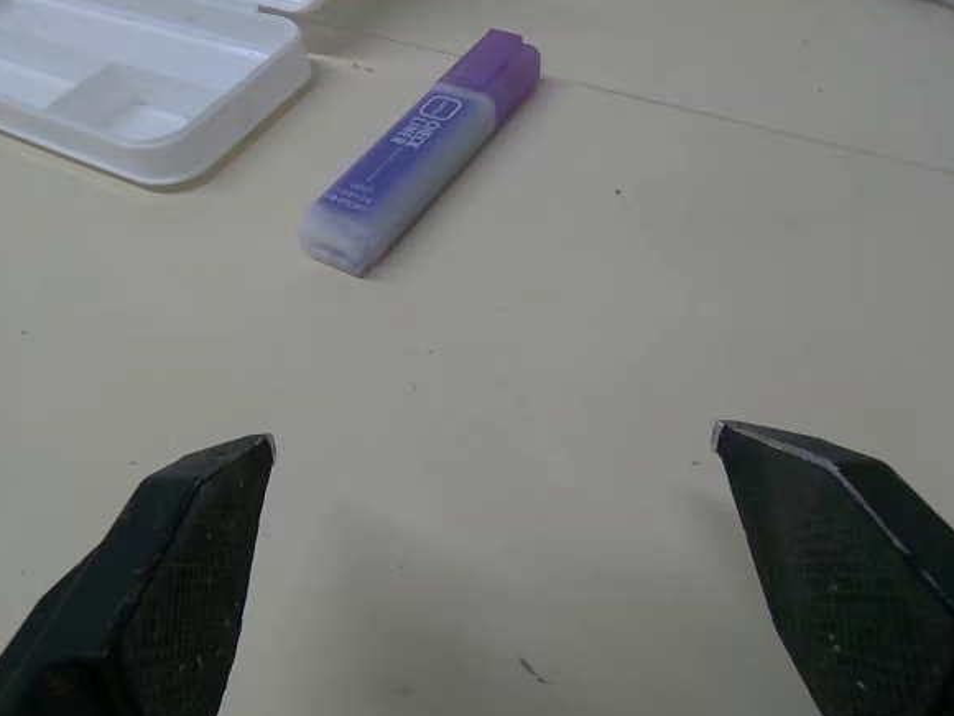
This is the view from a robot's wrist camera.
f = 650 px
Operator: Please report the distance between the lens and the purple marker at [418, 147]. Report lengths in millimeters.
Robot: I'd say 205 millimeters.
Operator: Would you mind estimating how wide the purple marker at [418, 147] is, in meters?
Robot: It's about 0.026 meters across.
